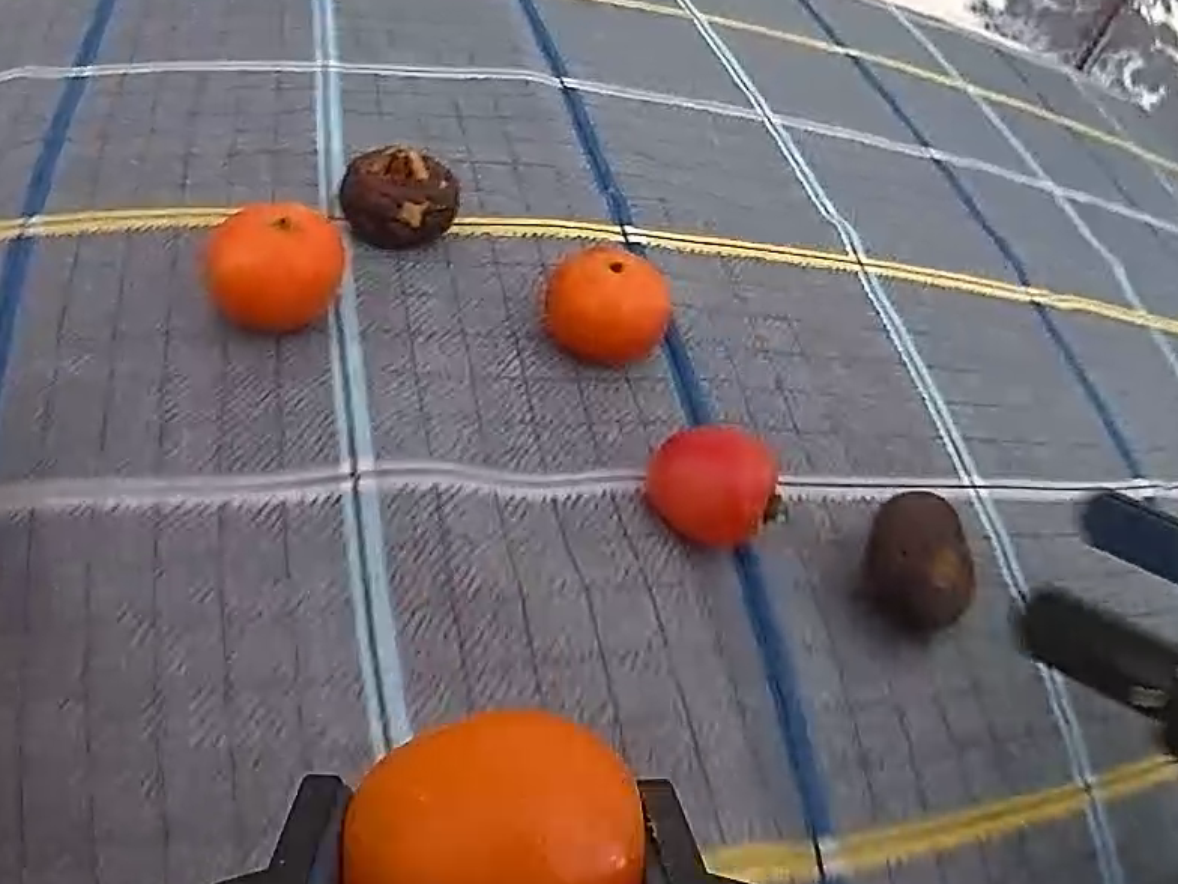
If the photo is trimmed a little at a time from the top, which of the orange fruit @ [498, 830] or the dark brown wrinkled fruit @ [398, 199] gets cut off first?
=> the dark brown wrinkled fruit
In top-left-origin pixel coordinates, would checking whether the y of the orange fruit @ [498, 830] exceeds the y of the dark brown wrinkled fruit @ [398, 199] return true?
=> yes
